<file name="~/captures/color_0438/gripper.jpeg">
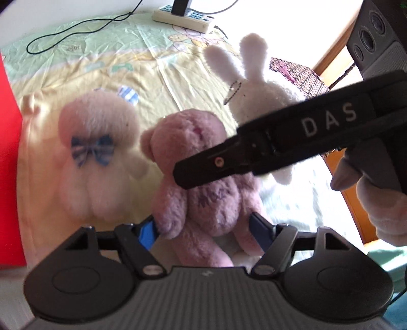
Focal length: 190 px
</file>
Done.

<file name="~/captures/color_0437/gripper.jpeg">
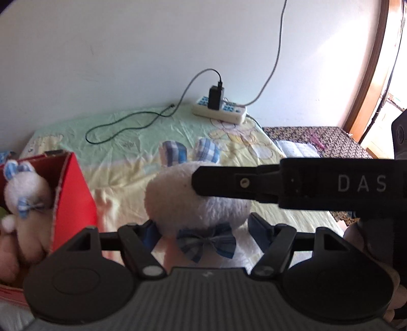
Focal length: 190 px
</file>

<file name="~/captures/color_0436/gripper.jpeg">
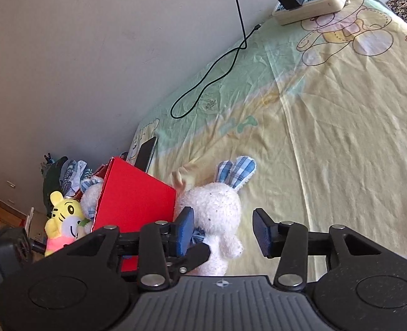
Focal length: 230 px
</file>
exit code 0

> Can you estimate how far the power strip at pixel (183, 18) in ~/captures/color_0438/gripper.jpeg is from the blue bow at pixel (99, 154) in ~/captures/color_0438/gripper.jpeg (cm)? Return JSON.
{"value_cm": 43.5}
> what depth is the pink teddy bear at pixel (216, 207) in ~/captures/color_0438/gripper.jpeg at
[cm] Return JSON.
{"value_cm": 13.4}
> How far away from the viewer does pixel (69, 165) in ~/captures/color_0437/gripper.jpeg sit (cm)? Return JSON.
{"value_cm": 19.1}
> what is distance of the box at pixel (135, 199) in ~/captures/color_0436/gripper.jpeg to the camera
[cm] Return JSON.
{"value_cm": 34.5}
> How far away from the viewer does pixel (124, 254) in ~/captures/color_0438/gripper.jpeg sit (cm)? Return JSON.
{"value_cm": 7.1}
